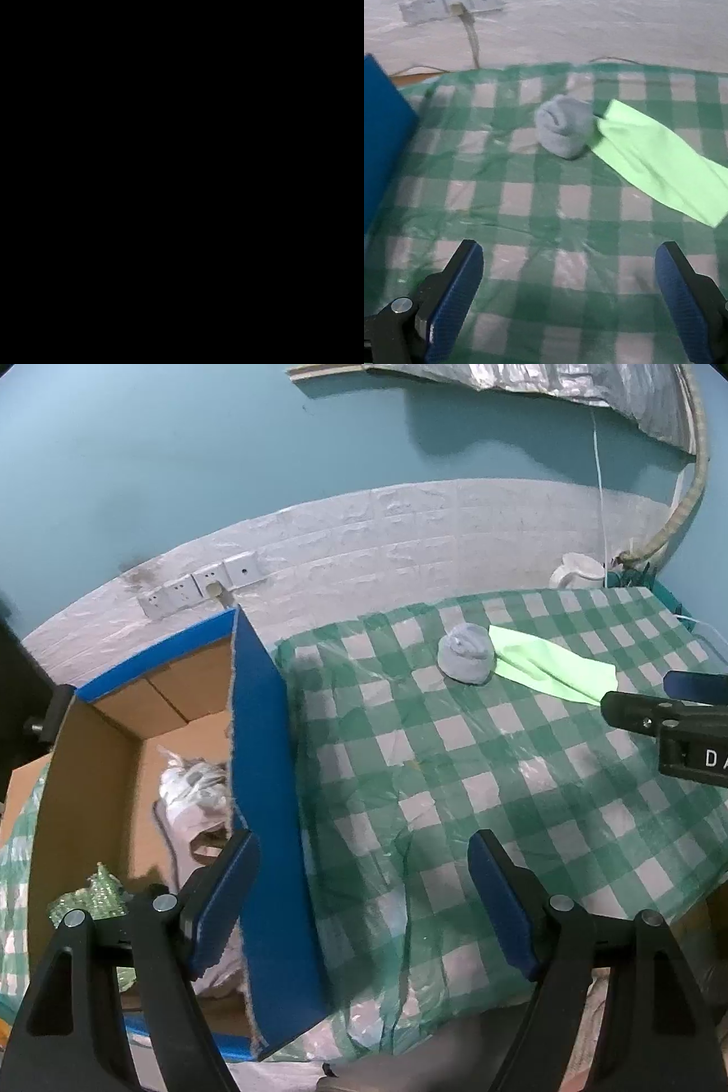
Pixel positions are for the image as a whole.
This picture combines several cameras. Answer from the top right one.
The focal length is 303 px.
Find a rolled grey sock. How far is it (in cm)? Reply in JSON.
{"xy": [564, 135], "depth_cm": 29.1}
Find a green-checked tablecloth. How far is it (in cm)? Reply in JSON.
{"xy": [581, 293], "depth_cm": 24.0}
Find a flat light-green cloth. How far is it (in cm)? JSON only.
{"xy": [667, 166], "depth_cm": 28.3}
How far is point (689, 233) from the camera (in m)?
0.258
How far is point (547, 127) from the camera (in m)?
0.295
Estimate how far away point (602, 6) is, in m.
0.695
